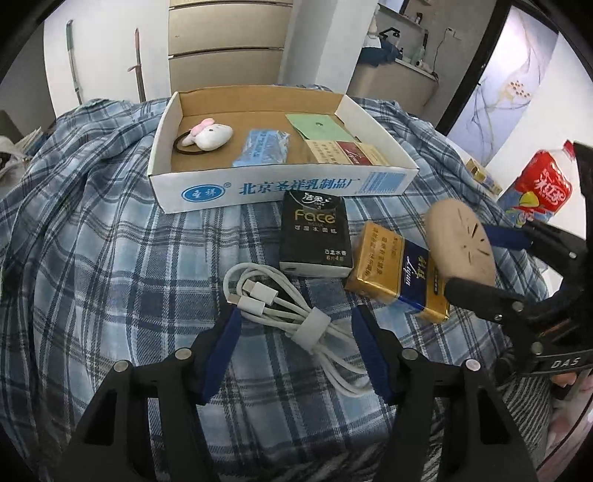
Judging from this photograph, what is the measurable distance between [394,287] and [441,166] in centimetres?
24.3

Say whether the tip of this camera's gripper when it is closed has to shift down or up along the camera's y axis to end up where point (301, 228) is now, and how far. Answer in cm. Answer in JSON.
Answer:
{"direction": "up", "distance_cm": 4.9}

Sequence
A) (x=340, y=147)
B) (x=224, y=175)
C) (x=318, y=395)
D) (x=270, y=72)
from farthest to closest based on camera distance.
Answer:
(x=270, y=72)
(x=340, y=147)
(x=224, y=175)
(x=318, y=395)

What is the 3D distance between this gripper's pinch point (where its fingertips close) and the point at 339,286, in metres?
0.04

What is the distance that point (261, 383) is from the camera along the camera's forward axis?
113 mm

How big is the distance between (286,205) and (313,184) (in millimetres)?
33

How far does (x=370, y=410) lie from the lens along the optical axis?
4.43 inches

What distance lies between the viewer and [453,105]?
4.199 ft

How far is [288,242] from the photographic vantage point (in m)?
0.15

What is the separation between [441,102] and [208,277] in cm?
221.5

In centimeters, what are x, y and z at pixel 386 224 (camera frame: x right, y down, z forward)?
(8.4, -2.4, 20.1)

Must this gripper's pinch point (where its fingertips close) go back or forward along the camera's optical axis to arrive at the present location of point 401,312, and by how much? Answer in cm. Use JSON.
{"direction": "forward", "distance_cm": 2.4}

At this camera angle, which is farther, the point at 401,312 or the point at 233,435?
the point at 401,312

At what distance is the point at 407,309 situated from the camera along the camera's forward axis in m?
0.16

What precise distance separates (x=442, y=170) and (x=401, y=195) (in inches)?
4.42

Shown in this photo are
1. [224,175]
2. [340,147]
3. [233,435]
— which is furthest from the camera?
[340,147]

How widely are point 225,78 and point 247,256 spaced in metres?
1.05

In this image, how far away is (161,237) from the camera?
148 millimetres

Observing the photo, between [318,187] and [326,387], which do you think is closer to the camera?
[326,387]

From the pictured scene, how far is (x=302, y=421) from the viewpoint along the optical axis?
0.342 feet

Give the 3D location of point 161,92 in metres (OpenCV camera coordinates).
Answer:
(-0.814, -0.952, 0.947)

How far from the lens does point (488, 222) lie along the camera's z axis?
0.709 ft

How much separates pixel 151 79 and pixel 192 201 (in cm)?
138.4

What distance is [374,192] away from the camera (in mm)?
211

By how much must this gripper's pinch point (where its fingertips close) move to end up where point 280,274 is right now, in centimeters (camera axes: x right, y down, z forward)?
(-1.0, -2.0, 1.0)

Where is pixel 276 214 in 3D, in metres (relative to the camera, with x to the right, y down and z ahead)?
(-0.016, -0.029, 0.180)

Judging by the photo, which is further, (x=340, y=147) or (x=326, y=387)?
(x=340, y=147)
